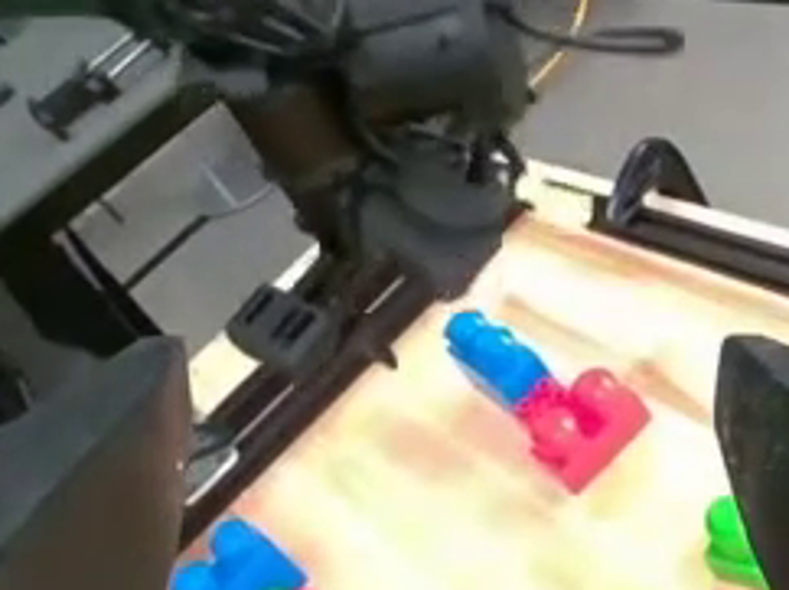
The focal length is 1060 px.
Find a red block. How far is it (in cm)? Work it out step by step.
Position in the image: (581, 418)
Edges: (538, 460), (619, 379)
Span in the image = √((619 - 538)² + (460 - 379)²) = 115 px
Real span ≈ 6.3 cm
Distance = focal length · real span / span in the image = 1060 · 6.3 / 115 = 58.1 cm
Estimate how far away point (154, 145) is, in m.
1.060
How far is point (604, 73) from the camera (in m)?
2.737
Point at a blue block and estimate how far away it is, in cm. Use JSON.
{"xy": [220, 585], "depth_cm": 60.9}
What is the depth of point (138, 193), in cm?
371.4
